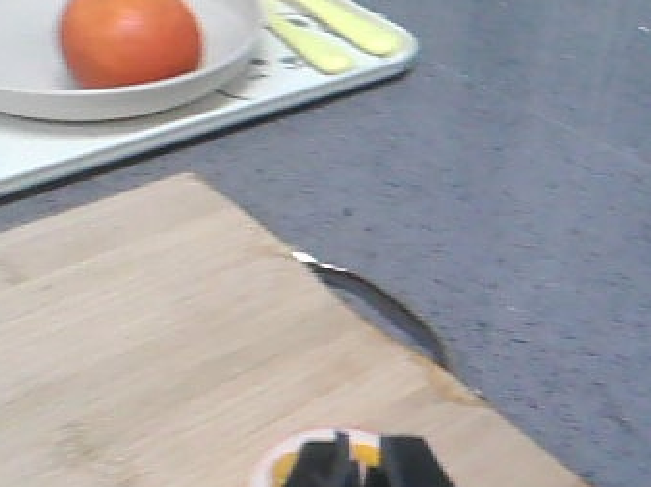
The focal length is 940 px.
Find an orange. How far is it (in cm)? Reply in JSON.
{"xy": [131, 33], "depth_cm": 45.6}
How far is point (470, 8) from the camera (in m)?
0.65
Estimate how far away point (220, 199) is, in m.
0.41
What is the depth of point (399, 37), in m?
0.57
